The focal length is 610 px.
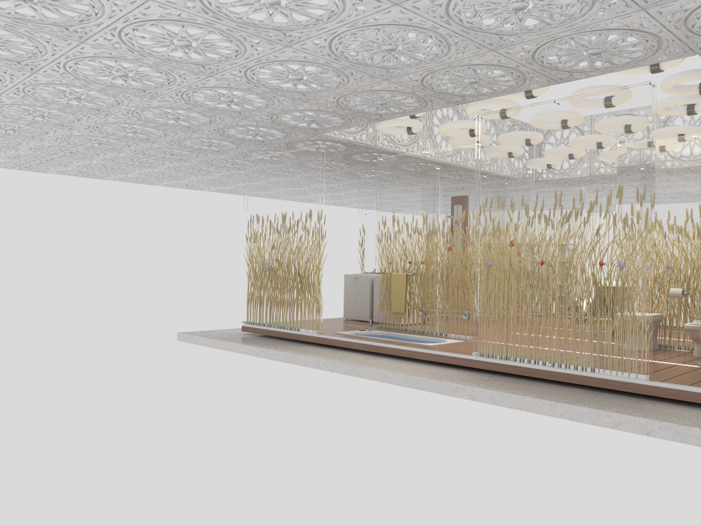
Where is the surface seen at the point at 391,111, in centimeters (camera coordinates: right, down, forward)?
(48, -180, 719)

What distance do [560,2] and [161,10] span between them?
2838 millimetres

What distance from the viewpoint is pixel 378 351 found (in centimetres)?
751

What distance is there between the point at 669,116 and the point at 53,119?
33.5ft

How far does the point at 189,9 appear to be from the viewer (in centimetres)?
441

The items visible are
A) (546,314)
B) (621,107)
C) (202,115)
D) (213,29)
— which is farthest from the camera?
(202,115)

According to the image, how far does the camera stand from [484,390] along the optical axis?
562 cm

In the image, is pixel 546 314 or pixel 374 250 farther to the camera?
pixel 374 250

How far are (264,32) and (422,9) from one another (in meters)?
1.29

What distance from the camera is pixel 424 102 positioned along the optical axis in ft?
22.2

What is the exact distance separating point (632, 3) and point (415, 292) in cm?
514

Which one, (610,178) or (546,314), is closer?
(610,178)

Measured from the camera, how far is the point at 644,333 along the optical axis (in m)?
5.27

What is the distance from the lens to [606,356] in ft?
18.0

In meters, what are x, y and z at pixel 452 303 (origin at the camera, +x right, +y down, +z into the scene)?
(1.38, 0.56, 8.23)

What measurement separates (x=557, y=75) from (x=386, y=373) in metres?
3.44

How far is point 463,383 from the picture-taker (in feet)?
19.3

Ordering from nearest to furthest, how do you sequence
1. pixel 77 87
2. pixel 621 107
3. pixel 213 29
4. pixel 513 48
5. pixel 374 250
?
pixel 213 29 → pixel 513 48 → pixel 621 107 → pixel 77 87 → pixel 374 250

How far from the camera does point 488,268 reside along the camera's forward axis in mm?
6392

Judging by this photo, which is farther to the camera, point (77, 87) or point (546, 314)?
point (77, 87)

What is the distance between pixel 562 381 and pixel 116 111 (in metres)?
6.02

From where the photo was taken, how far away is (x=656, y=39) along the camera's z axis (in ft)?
15.7

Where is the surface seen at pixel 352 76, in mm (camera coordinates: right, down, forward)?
(17, -1808, 5884)
